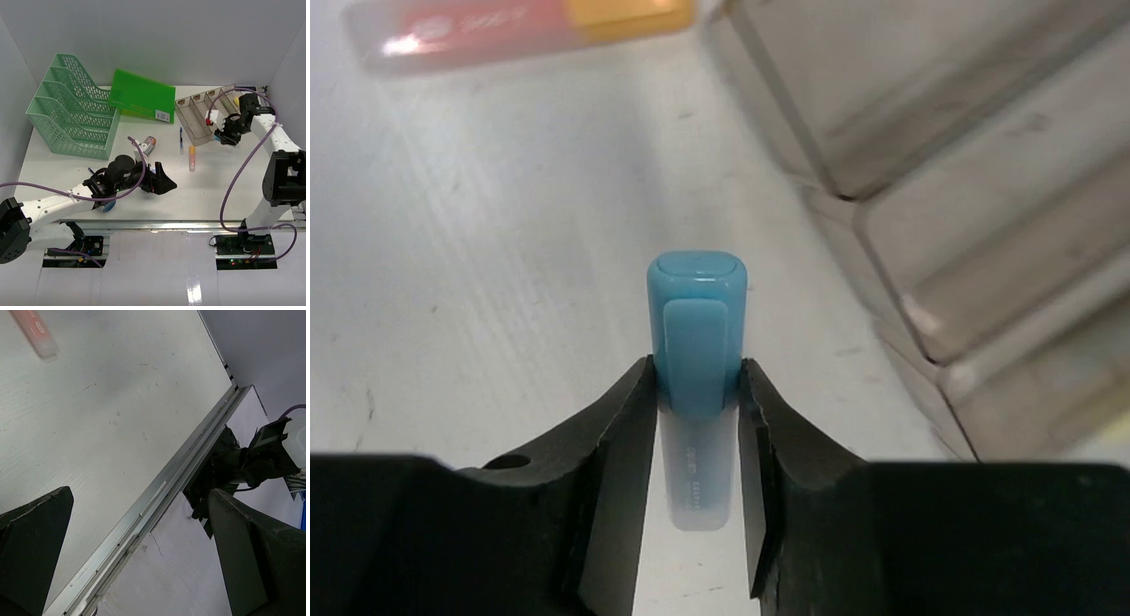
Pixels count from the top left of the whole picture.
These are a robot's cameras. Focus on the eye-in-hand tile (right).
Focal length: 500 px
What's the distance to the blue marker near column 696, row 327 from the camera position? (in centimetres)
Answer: 13.0
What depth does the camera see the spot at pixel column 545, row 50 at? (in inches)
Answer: 7.6
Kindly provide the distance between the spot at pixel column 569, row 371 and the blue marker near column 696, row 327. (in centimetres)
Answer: 13.2
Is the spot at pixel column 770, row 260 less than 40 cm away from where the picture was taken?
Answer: Yep.
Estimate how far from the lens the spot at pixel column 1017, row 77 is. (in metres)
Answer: 0.232
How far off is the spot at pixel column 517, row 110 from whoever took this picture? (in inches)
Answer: 7.9
